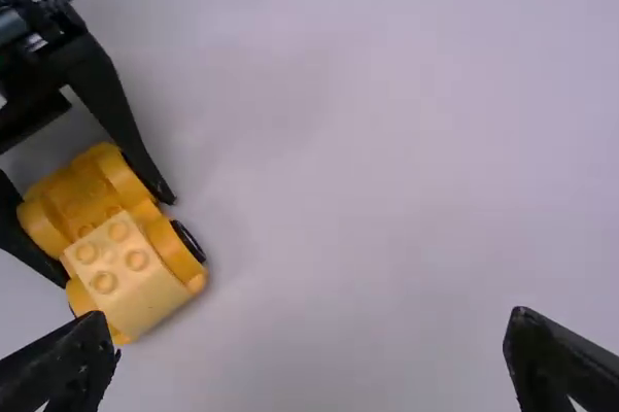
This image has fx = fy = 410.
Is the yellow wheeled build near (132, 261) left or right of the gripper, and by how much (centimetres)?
Left: 7.7 cm
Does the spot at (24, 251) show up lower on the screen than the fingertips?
No
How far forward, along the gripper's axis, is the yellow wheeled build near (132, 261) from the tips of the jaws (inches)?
2.9 in
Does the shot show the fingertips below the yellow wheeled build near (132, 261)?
Yes
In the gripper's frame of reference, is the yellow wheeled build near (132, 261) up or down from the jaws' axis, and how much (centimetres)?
Down: 3.5 cm
